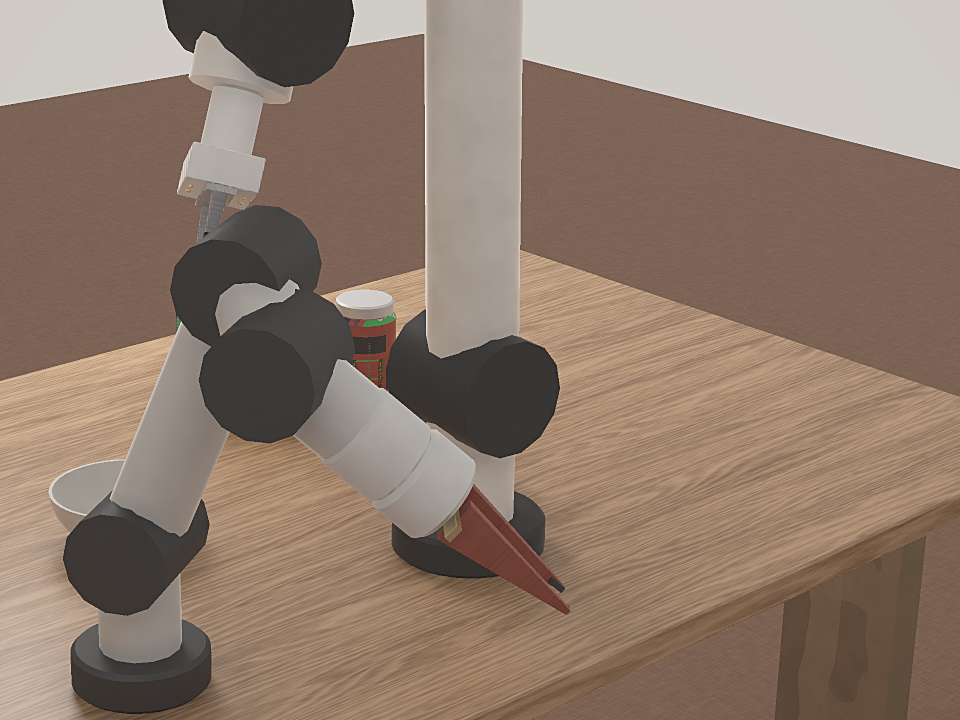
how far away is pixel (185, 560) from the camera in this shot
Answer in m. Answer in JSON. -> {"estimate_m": 1.75}
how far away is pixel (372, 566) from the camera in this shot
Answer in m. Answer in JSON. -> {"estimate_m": 2.01}
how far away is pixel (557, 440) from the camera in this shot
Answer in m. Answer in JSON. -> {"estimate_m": 2.31}
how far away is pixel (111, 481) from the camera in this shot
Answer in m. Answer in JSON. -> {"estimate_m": 2.10}
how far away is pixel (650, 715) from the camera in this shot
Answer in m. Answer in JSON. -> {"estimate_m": 3.60}
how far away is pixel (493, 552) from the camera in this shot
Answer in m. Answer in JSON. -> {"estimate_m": 1.63}
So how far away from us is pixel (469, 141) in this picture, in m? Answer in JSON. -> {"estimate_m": 1.88}
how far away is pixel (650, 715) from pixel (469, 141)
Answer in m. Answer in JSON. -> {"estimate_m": 1.90}
